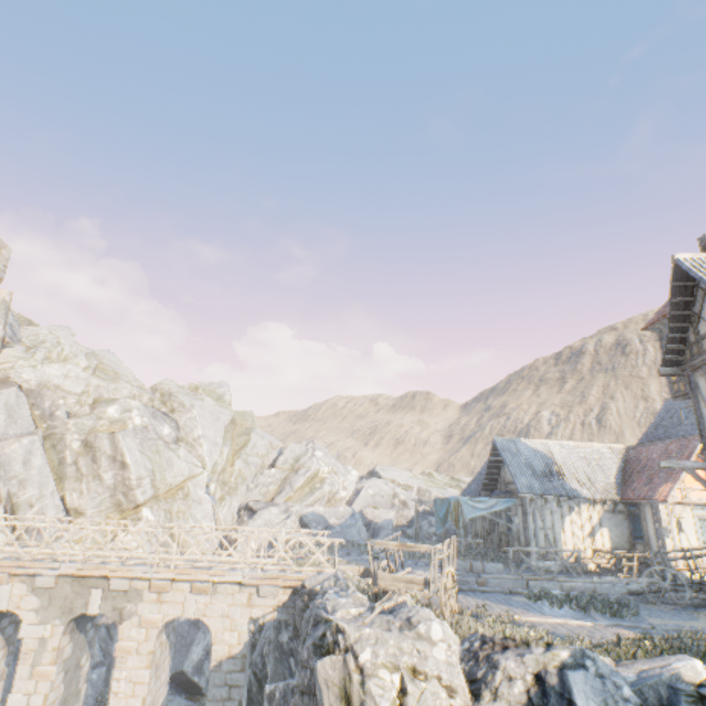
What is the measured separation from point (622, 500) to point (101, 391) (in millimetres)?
33981

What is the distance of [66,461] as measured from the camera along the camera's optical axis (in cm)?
3122

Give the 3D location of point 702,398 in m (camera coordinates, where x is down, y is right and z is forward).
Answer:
(1.30, 10.33, 15.63)

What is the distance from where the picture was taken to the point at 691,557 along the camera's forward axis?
16.7m

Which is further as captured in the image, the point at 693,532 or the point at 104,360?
the point at 104,360

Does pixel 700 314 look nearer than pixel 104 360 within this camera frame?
Yes

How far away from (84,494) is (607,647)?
30.4 m

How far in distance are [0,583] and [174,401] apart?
24.6 meters

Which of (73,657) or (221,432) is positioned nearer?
(73,657)

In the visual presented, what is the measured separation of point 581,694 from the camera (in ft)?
25.8

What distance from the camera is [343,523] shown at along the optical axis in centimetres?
3470

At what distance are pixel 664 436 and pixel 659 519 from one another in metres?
8.37

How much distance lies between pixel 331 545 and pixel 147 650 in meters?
14.9

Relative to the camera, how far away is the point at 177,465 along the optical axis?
1378 inches

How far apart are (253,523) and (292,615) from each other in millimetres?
17967

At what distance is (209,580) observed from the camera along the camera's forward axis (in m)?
16.5

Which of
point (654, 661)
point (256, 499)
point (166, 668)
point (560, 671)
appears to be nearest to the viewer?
point (560, 671)

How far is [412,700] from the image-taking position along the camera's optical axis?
8.52m

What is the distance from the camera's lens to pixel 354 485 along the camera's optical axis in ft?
131

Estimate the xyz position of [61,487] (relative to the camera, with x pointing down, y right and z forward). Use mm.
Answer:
(8436, -18529, 30108)

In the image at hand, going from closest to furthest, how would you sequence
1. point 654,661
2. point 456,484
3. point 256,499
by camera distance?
1. point 654,661
2. point 256,499
3. point 456,484

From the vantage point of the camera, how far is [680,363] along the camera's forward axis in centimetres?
1674

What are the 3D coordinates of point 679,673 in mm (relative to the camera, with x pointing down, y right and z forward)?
(4942, 5011, 8417)
